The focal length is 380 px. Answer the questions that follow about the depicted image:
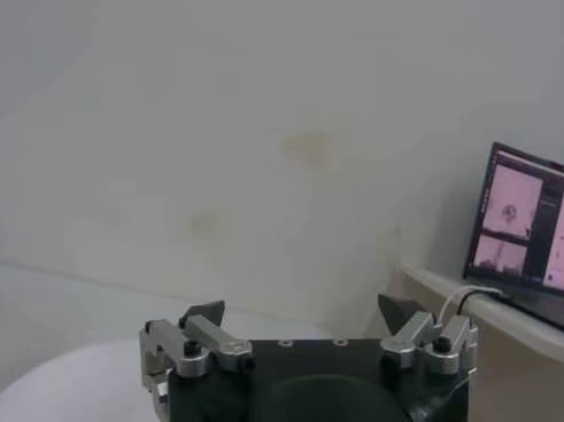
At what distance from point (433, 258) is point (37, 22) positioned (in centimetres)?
82.8

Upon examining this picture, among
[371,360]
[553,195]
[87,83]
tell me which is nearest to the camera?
[371,360]

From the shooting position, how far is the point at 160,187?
2.161 ft

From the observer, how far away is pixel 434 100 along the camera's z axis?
736 millimetres

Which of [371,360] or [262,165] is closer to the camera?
[371,360]

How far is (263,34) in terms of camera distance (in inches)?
26.27

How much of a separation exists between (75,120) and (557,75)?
940mm

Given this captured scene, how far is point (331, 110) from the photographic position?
70.1cm

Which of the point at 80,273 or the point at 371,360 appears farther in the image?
the point at 80,273

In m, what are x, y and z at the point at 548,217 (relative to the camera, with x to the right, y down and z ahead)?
(0.509, 0.012, 0.710)

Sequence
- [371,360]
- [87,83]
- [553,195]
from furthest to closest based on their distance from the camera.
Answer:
1. [553,195]
2. [87,83]
3. [371,360]

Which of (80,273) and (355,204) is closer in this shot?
(80,273)

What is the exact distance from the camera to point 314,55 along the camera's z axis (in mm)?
686

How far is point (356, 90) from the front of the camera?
0.706 metres

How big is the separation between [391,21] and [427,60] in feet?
0.335

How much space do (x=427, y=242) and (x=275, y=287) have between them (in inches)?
12.76

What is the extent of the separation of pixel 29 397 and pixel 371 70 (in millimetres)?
689

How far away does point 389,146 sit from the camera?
72.8 centimetres

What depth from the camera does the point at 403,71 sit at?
0.719m

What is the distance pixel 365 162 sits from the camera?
723 millimetres

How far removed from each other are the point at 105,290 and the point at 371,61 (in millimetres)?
619

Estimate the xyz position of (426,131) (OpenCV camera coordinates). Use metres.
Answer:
(0.284, -0.156, 0.739)

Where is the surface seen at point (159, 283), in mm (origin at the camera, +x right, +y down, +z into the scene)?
(-217, 129, 667)
